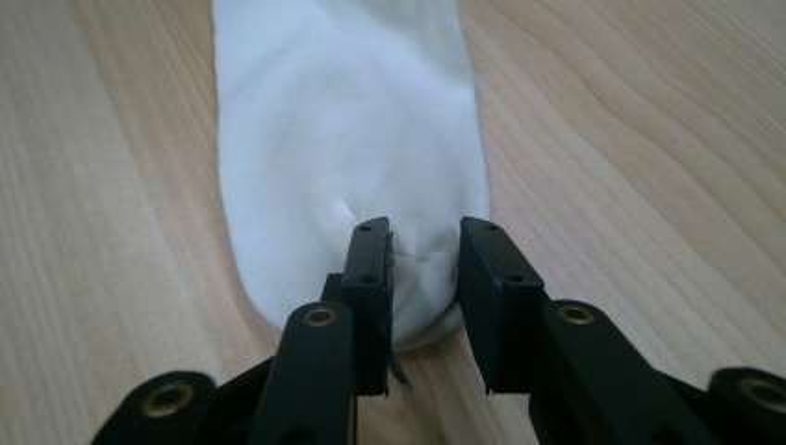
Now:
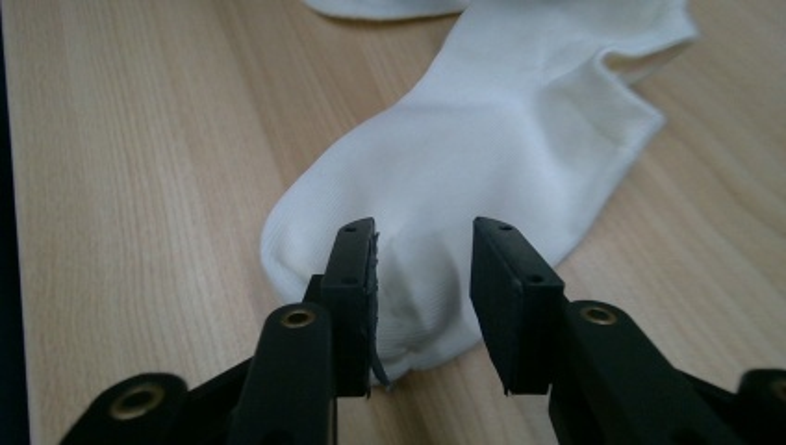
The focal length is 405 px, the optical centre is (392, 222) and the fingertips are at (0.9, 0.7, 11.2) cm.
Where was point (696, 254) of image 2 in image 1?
[563, 163]
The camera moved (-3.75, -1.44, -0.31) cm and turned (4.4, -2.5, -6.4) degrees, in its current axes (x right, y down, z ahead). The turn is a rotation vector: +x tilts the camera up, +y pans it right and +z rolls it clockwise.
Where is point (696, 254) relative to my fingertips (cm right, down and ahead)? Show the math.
Same point in image 1: (563, 163)
Lens distortion: small
Corrected for the turn = (563, 163) rotated by (-4.4, 2.5, 6.4) degrees = (587, 214)
Shift in x = 587 − 696 = -109 px
Pixels from centre = 587 − 392 = 195 px
Depth = (focal length × move right − pixels from centre × move ahead) ÷ shift = (405 × (-3.75) − 195 × (-0.31)) ÷ (-109) = (-1518.75 − (-60.45)) ÷ (-109) = -1458.3 ÷ (-109) = 13.4 cm
Right of the camera = (x − centre x) × depth ÷ focal length = (696 − 392) × 13.4 ÷ 405 = 10.1 cm
Down from the camera = (y − centre y) × depth ÷ focal length = (254 − 222) × 13.4 ÷ 405 = 1.1 cm
Offset = (right, down, depth) − fingertips = (10.1, 1.1, 13.4) − (0.9, 0.7, 11.2) = (9.2, 0.4, 2.2) cm
Would the fingertips close on that exact spot? no
